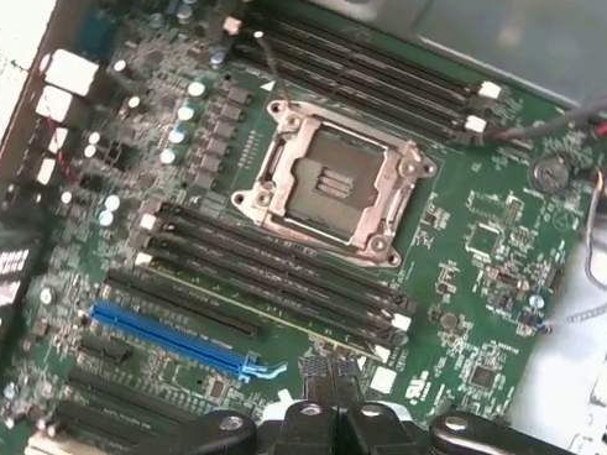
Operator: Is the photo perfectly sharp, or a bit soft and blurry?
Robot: A bit soft and blurry
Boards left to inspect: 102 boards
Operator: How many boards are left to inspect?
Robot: 102 boards
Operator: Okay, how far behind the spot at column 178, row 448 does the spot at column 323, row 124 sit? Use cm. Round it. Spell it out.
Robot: Eighteen centimetres
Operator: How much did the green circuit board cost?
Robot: Can't tell from the photo
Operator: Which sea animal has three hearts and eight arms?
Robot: An octopus has three hearts and eight arms.
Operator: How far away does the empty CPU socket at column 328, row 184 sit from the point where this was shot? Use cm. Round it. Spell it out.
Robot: Twenty-eight centimetres
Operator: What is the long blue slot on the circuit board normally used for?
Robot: Plugging in an expansion card
